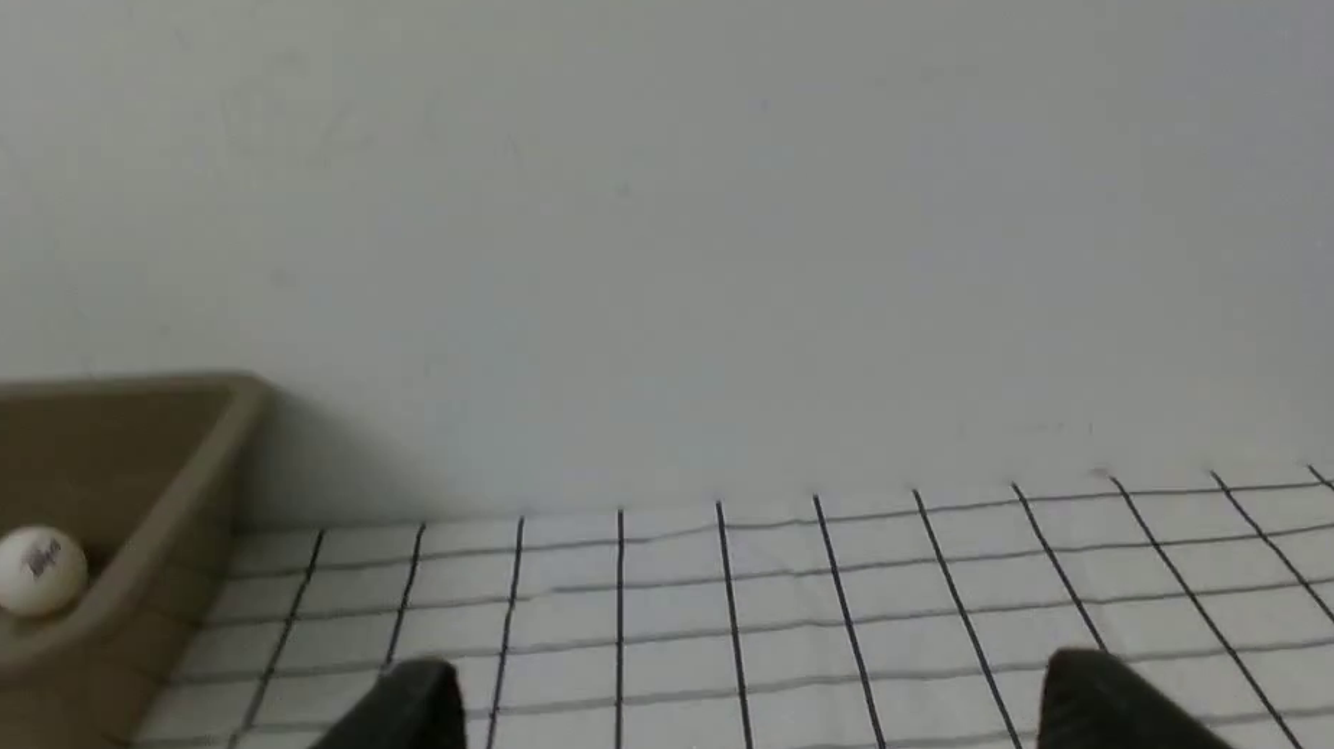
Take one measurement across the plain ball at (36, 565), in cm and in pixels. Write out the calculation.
Physical size: about 3.9 cm
Opposite edges: (36, 527), (36, 615)
Size in the image = 615 - 527 = 88 px
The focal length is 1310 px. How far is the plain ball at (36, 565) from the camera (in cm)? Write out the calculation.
Distance = focal length * physical size / size in the image = 1310 * 3.9 / 88 = 58.1 cm
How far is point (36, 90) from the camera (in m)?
0.556
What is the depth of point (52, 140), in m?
0.566
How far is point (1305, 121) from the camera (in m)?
0.571
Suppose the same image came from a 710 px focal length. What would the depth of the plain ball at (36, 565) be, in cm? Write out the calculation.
Distance = focal length * physical size / size in the image = 710 * 3.9 / 88 = 31.5 cm
